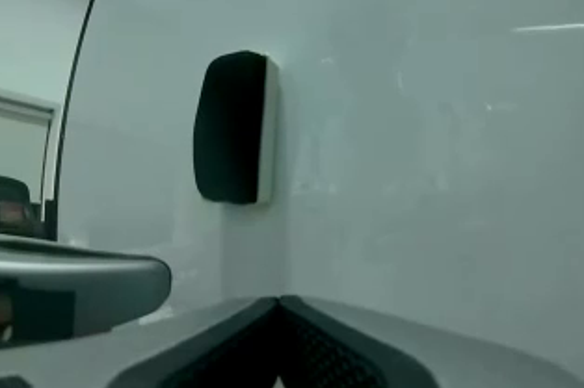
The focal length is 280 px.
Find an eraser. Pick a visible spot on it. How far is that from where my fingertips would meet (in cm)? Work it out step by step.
Where the fingertips would meet: pixel (256, 290), depth ≈ 10.7 cm
Eraser: pixel (235, 129), depth ≈ 18.6 cm
Forward = object depth − fingertip depth = 18.6 − 10.7 = 7.9 cm
Right of the fingertips ≈ -1.9 cm
Down from the fingertips ≈ -7.3 cm
Straight-line distance = √(forward² + right² + down²) = √(7.9² + (-1.9)² + (-7.3)²) = 10.9 cm
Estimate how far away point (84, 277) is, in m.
0.085
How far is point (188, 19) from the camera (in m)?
0.279
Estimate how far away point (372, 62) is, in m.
0.173
